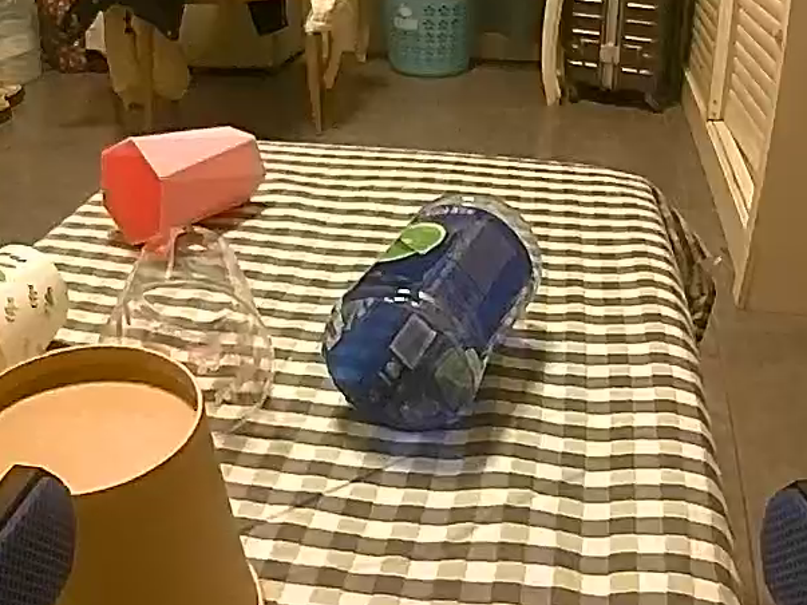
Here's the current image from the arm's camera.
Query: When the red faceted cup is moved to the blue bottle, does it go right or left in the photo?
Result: right
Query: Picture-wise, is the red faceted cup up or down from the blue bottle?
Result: up
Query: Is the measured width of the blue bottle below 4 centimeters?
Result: no
